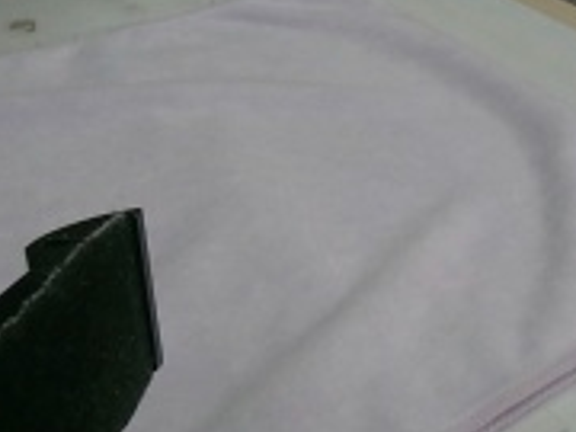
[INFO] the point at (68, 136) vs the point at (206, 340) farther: point at (68, 136)
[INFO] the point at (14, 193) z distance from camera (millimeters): 342
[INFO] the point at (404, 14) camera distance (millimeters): 501
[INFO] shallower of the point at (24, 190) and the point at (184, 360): point at (184, 360)
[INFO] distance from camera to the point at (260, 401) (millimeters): 241
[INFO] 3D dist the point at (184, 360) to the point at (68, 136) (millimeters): 173
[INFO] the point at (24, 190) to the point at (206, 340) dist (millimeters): 133
